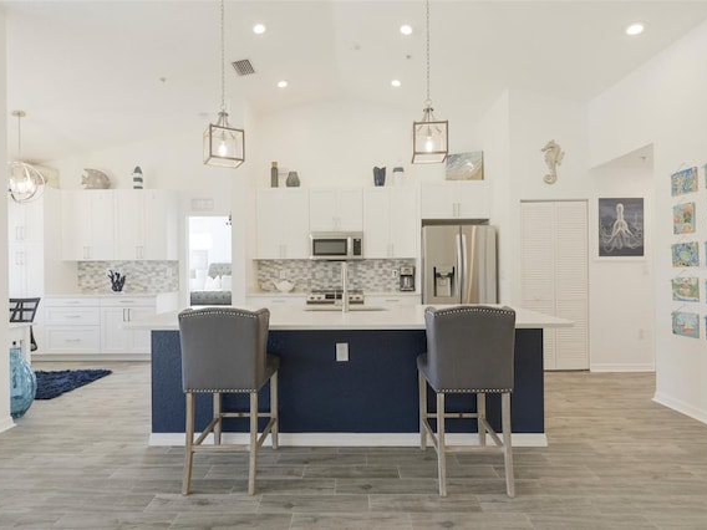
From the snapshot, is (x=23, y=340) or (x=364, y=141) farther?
(x=364, y=141)

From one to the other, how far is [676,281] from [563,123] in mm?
2142

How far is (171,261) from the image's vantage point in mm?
6126

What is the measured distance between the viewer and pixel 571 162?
499 cm

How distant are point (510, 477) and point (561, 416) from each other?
1.52 m

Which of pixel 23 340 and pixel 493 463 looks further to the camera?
pixel 23 340

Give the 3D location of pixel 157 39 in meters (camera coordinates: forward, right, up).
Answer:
(3.94, -1.78, 2.05)

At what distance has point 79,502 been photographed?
2.25 metres

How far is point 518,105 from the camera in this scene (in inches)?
195

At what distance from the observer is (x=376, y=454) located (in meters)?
2.83

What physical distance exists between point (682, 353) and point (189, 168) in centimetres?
597

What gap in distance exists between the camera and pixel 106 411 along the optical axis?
3692 mm

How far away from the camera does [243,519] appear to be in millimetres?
2108

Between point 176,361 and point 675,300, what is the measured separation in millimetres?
4025

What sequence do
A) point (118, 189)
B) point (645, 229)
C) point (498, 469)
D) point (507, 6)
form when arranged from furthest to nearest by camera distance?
point (118, 189) → point (645, 229) → point (507, 6) → point (498, 469)

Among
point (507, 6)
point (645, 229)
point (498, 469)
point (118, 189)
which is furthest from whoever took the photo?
point (118, 189)

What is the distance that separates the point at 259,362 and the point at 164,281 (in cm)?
433

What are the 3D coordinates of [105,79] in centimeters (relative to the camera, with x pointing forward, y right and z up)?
(445, -255, 191)

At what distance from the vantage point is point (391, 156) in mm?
6082

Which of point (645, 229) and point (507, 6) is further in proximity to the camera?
point (645, 229)

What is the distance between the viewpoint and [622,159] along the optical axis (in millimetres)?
4621

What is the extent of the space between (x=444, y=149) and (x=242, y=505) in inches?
95.8

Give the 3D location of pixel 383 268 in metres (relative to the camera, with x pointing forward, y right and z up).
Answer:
(6.02, 0.41, -0.04)
